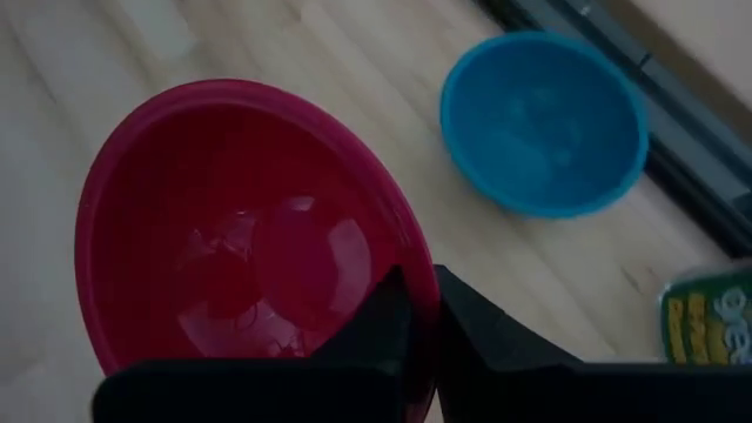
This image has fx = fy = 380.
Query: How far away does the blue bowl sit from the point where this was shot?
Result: 13.1 inches.
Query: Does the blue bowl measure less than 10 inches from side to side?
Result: Yes.
